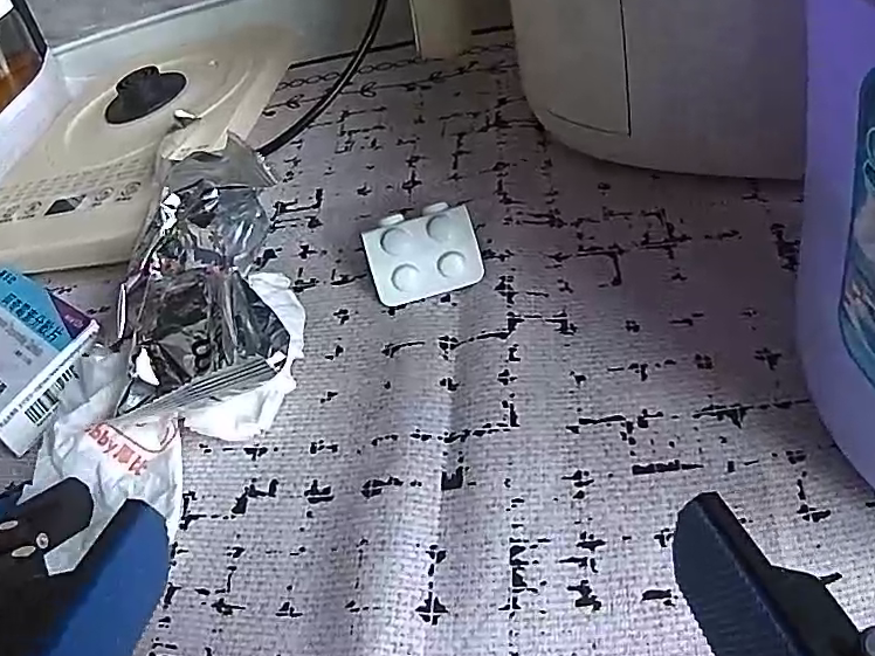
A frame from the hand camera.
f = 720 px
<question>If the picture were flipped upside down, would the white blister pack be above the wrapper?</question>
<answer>No.</answer>
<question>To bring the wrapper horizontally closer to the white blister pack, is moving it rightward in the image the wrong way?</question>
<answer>No.</answer>
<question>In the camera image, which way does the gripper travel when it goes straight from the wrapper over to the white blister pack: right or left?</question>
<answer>Right.</answer>
